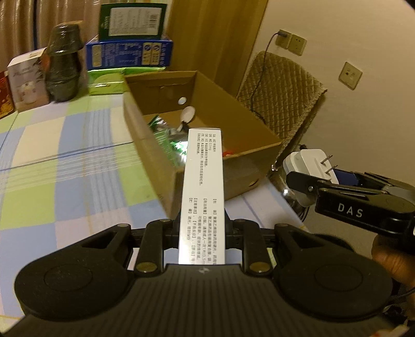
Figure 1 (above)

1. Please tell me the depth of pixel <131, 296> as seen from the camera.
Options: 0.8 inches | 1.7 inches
1.7 inches
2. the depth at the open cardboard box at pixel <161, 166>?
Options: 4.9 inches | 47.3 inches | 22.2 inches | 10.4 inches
10.4 inches
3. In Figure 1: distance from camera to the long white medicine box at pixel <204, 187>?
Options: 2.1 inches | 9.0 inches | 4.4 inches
4.4 inches
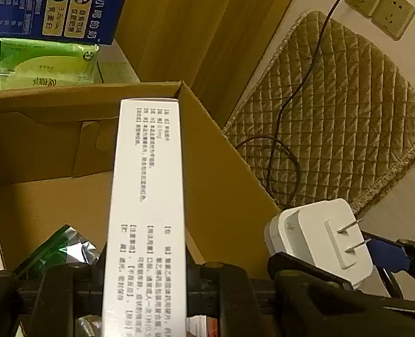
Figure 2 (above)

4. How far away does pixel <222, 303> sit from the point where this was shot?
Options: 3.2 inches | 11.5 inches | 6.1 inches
3.2 inches
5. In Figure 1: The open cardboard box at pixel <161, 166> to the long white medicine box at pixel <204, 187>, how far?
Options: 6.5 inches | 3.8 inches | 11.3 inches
6.5 inches
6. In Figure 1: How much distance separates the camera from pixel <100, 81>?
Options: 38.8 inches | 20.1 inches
20.1 inches
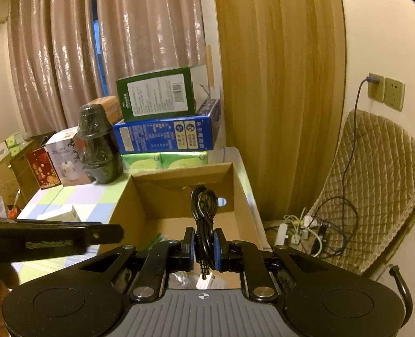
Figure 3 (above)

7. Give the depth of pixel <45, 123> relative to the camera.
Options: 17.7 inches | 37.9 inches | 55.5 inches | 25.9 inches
55.5 inches
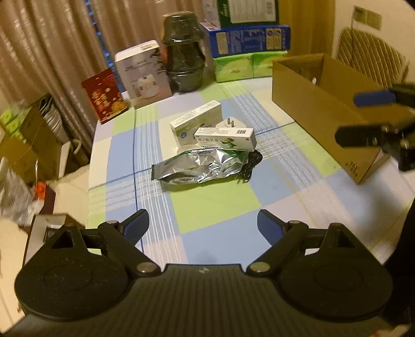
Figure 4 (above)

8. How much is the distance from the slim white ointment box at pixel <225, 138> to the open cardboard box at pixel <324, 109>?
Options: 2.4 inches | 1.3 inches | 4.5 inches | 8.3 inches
8.3 inches
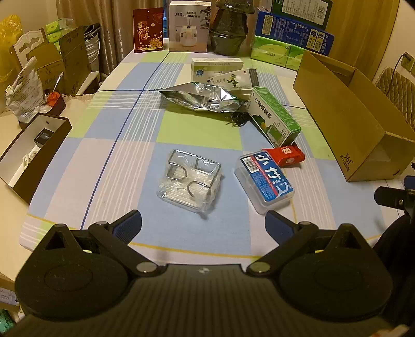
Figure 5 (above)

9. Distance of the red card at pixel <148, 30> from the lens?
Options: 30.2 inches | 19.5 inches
19.5 inches
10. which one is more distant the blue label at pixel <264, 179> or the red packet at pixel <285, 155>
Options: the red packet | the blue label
the red packet
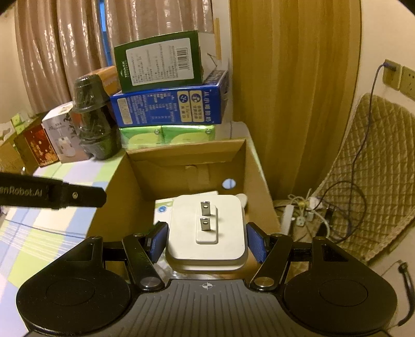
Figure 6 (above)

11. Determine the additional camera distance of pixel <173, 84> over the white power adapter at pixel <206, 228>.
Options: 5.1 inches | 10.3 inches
10.3 inches
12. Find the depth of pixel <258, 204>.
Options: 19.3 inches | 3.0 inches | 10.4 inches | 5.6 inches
10.4 inches
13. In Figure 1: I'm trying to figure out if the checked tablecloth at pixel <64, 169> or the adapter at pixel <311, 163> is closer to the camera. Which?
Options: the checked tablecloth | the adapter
the adapter
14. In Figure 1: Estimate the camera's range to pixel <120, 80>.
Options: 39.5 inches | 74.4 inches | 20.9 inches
20.9 inches
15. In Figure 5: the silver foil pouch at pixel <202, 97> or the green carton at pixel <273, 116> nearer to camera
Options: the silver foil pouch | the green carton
the green carton
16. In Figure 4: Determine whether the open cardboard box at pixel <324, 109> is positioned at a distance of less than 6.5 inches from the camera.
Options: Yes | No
No
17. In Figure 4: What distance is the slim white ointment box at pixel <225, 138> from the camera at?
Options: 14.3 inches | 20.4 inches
14.3 inches
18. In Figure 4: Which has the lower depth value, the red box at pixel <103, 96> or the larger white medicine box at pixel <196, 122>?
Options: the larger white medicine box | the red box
the larger white medicine box
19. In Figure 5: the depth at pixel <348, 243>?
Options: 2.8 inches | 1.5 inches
2.8 inches
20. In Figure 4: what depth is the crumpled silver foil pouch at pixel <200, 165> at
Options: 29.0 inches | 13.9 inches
13.9 inches
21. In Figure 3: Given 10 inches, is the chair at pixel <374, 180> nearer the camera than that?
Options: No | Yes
No
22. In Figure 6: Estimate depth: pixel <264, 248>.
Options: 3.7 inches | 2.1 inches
3.7 inches
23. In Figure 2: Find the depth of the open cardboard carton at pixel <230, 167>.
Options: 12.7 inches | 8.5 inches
12.7 inches
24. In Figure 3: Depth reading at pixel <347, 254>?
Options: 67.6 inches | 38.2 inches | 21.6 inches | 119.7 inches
21.6 inches
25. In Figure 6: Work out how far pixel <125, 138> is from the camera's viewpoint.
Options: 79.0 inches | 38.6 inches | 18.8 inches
18.8 inches
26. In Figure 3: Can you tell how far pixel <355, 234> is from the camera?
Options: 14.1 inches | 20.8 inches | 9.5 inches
20.8 inches
